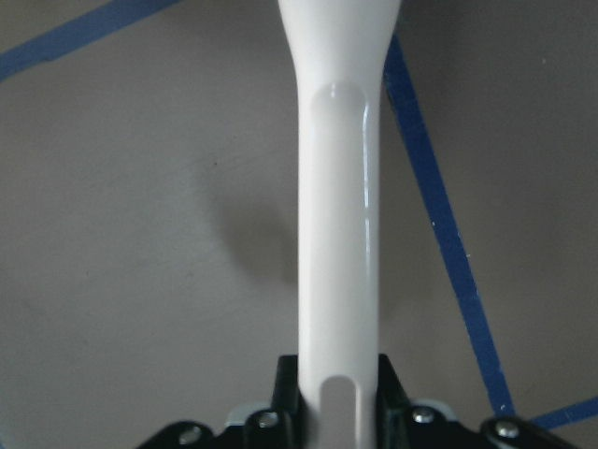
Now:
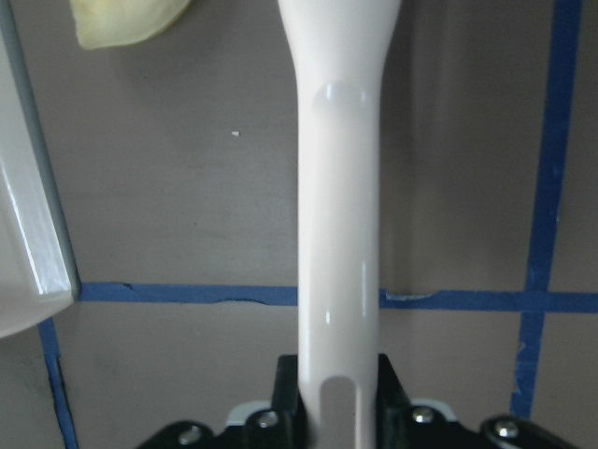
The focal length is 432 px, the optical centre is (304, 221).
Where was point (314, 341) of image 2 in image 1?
moved
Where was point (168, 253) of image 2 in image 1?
out of view
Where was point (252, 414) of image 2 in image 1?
on the gripper
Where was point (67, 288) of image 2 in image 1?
out of view
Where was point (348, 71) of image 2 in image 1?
moved
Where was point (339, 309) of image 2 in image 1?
moved
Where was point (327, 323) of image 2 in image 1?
moved
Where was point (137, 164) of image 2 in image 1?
out of view
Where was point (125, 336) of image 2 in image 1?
out of view
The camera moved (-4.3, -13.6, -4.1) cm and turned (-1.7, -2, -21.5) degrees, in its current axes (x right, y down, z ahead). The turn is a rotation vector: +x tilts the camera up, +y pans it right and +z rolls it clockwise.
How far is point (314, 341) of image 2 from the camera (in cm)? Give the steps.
In image 1: it moved, so can't triangulate
Depth ≈ 12.6 cm
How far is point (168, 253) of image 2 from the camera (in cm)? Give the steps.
In image 1: out of view, so can't triangulate
Depth ≈ 20.1 cm
